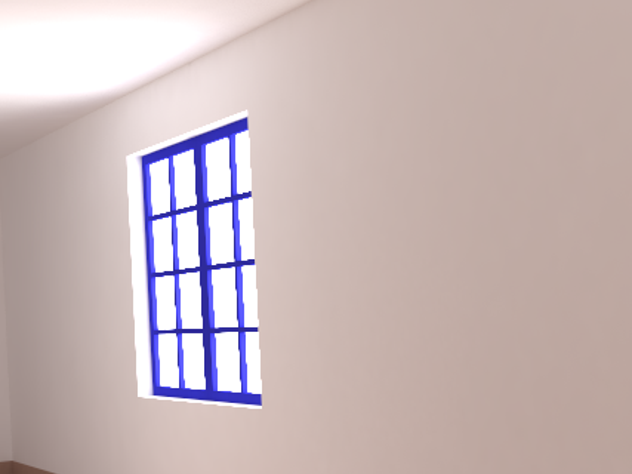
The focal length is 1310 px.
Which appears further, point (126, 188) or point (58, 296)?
point (58, 296)

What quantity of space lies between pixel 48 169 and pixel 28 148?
1.67 feet

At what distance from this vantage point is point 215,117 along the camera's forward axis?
6657 millimetres

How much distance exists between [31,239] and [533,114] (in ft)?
19.8

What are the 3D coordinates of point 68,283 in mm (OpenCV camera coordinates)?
(-1684, 319, 8915)

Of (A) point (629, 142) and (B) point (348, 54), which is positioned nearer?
(A) point (629, 142)

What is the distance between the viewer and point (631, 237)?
3.94 meters

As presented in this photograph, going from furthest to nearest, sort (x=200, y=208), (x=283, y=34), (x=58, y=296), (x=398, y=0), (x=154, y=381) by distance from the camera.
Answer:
(x=58, y=296) → (x=154, y=381) → (x=200, y=208) → (x=283, y=34) → (x=398, y=0)

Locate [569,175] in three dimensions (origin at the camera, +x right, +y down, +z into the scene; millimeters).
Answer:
(803, -194, 4192)

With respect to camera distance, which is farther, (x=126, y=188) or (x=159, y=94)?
(x=126, y=188)

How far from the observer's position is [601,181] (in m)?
4.05

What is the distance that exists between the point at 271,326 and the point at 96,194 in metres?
2.60

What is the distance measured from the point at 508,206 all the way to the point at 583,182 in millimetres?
398

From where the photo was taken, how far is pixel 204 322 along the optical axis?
7.07 metres

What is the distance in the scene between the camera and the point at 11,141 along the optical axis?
9490 millimetres

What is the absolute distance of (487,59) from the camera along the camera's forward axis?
4578mm

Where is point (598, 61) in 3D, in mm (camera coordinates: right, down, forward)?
(865, -535, 4063)

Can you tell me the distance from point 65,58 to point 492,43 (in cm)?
282

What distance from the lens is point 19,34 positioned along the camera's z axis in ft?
19.9

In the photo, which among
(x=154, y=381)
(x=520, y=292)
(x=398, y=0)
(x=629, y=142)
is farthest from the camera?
(x=154, y=381)

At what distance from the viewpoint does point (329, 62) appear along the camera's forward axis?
18.3ft

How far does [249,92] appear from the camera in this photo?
6295mm

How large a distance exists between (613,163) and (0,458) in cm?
744
